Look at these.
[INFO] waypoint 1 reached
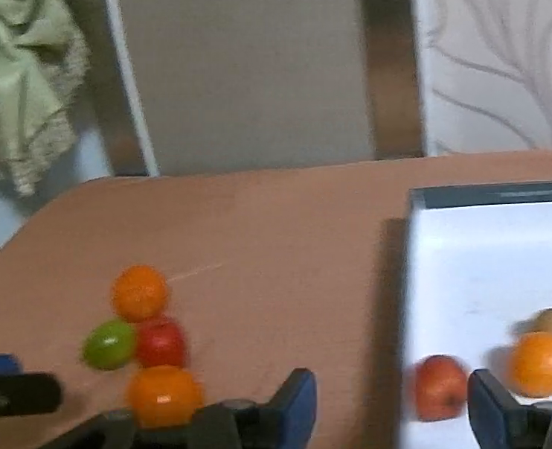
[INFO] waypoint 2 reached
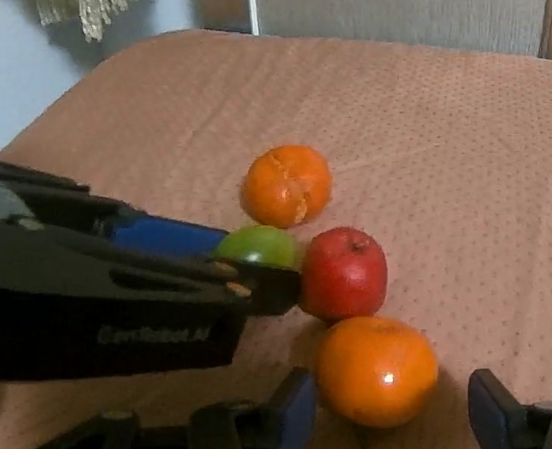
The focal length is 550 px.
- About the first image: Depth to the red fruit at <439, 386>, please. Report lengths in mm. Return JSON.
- {"value_mm": 231}
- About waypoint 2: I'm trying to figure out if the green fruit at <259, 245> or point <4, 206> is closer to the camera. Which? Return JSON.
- {"value": "point <4, 206>"}
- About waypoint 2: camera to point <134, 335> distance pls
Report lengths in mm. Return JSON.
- {"value_mm": 119}
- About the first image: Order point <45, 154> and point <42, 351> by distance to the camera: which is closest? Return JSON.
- {"value": "point <42, 351>"}
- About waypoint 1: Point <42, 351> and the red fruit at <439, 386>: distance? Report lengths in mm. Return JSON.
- {"value_mm": 277}
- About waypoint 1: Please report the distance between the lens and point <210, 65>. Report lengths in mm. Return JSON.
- {"value_mm": 599}
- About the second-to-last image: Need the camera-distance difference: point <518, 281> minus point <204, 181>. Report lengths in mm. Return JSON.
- {"value_mm": -245}
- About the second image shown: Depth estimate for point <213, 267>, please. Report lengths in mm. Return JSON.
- {"value_mm": 173}
